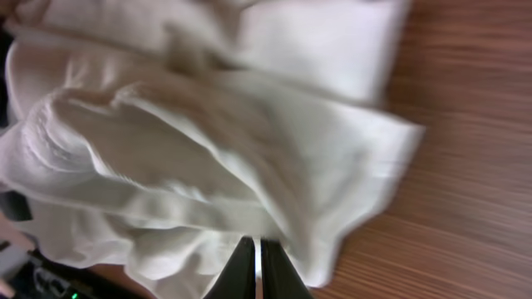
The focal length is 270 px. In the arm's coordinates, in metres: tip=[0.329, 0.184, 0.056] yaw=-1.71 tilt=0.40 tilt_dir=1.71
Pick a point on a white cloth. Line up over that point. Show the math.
White cloth: pixel (143, 170)
Where the gripper would land: (308, 158)
Gap right in the image ≈ -0.066 m
Gap up in the image ≈ 0.007 m (measured parallel to the ground, though from here the point appears below the landing spot)
Image right, in the arm's axes = (cos(yaw), sin(yaw)) = (cos(-1.71), sin(-1.71)) = (-0.139, -0.990)
Image up, in the arm's axes = (-sin(yaw), cos(yaw)) = (0.990, -0.139)
Move = gap right · image right + gap up · image up = -0.066 · (-0.139, -0.990) + 0.007 · (0.990, -0.139) = (0.016, 0.064) m
New position = tip + move = (0.329, 0.184) + (0.016, 0.064) = (0.345, 0.248) m
Length of the move = √(0.016² + 0.064²) = 0.066 m
Lined up before moving (within 0.02 m)? 0.066 ≥ 0.02, so no
